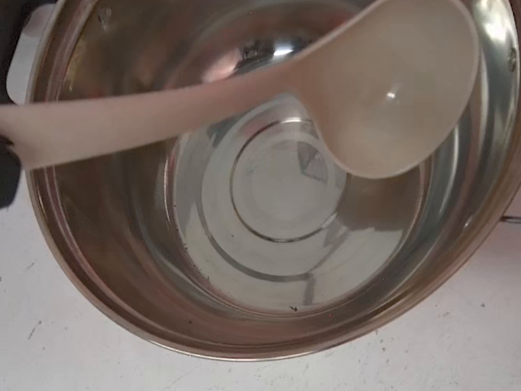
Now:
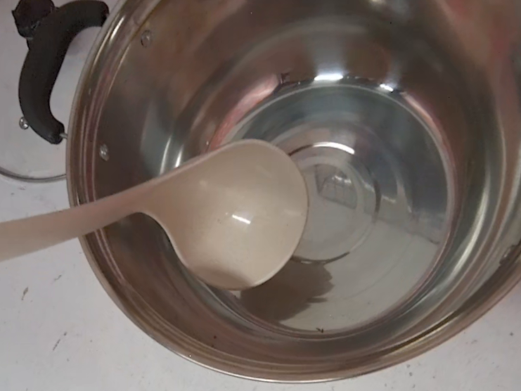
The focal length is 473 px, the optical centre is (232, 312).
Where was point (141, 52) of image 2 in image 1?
[100, 29]
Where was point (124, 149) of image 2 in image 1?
hidden
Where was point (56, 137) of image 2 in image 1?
hidden
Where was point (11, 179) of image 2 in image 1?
out of view
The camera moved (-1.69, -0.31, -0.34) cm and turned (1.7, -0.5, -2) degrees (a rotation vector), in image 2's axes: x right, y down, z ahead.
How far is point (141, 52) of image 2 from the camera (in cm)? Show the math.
Match in image 1: (100, 29)
Lens distortion: small, but non-square pixels can throw off triangulation
Estimated depth ≈ 30.4 cm
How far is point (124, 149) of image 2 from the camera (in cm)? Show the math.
Match in image 1: hidden, so can't triangulate
Estimated depth ≈ 31.0 cm
